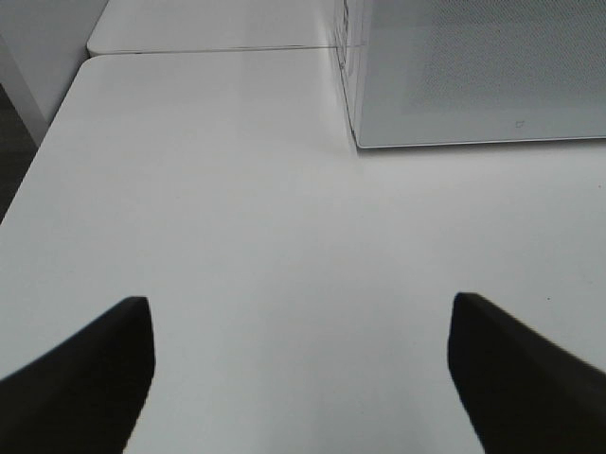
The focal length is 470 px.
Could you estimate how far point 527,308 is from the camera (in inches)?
15.94

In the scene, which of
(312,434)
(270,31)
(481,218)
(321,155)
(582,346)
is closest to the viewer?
(312,434)

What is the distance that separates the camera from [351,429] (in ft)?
1.109

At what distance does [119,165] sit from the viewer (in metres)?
0.535

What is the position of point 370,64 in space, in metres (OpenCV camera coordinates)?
(0.066, -0.135, 0.447)

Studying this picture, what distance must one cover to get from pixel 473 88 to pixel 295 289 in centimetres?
27.2

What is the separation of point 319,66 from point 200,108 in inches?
7.30

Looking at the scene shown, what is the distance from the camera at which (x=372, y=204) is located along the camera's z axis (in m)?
0.490

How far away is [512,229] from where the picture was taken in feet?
1.524

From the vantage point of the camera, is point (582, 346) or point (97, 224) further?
point (97, 224)

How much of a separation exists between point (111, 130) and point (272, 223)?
257mm

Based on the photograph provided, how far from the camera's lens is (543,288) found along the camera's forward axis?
1.374 feet

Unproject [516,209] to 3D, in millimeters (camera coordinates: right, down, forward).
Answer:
(221, 3, 483)

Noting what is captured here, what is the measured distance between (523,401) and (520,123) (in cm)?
49.0

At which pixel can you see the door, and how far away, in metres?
(473, 77), 0.468 metres

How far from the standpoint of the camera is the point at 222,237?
0.461m

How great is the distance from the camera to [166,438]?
0.336 m
